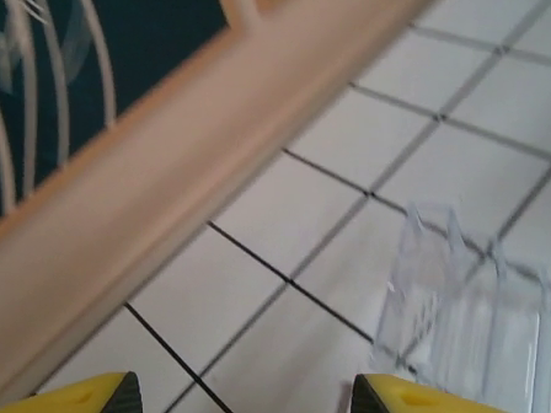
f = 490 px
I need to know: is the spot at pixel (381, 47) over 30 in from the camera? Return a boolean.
false

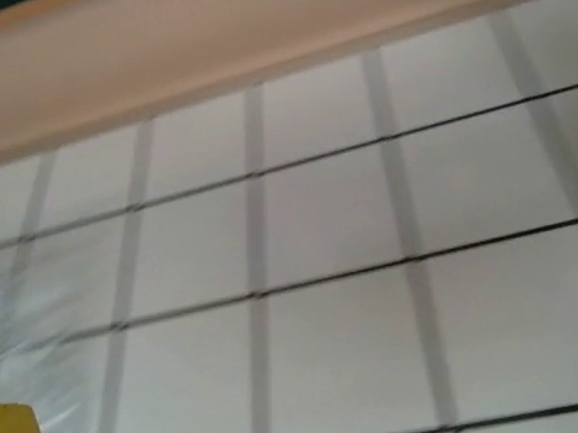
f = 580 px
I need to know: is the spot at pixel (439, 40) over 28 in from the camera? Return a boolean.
false

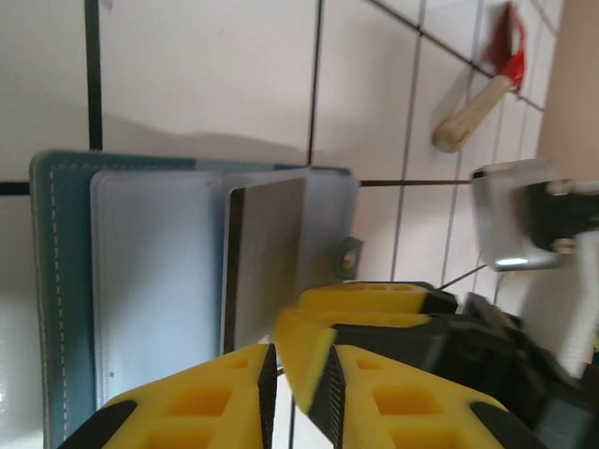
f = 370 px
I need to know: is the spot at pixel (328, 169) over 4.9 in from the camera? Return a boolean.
true

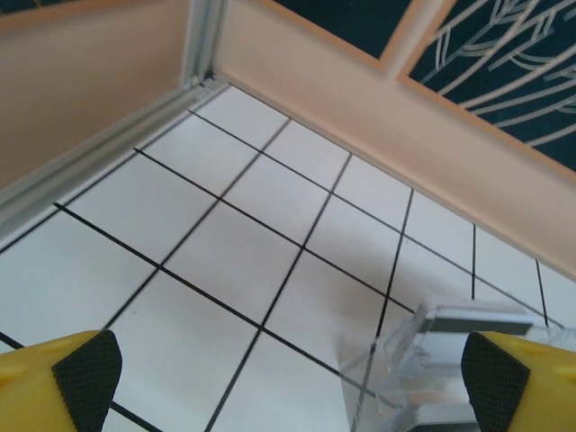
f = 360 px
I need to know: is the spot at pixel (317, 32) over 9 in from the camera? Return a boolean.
true

